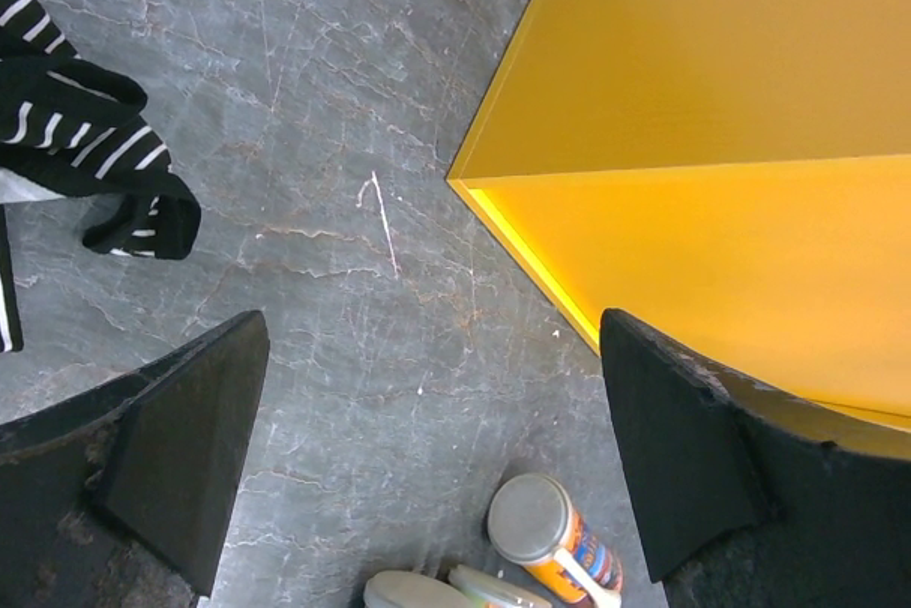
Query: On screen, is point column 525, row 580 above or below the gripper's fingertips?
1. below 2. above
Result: 1.
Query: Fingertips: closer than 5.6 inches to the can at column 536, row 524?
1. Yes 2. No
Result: 2.
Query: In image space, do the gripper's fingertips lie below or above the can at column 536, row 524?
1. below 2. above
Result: 2.
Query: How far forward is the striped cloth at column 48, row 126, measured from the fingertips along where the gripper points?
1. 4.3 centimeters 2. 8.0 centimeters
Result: 2.
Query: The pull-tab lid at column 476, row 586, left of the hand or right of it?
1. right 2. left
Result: 1.
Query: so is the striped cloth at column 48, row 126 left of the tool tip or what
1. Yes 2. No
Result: 1.
